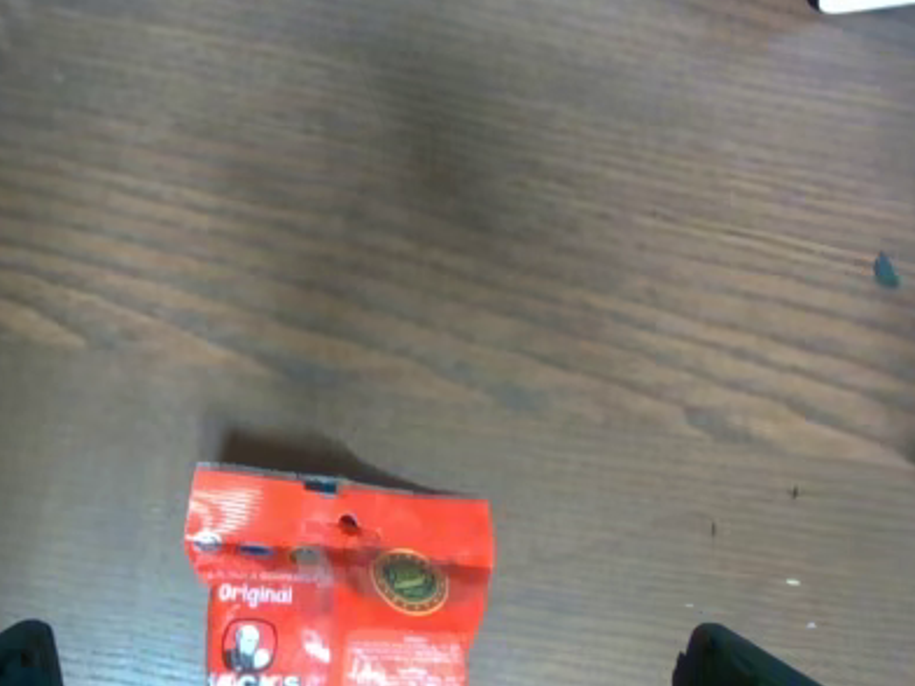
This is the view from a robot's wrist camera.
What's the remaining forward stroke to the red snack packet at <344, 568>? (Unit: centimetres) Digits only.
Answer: 13.4
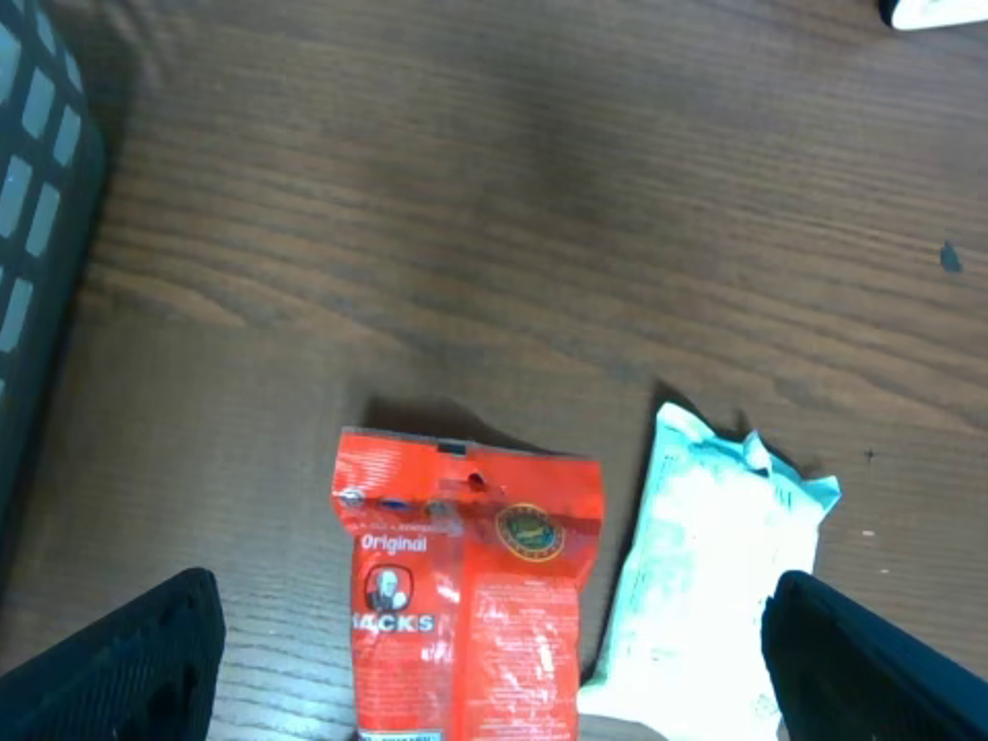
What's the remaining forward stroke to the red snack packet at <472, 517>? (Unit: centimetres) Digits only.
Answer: 13.9
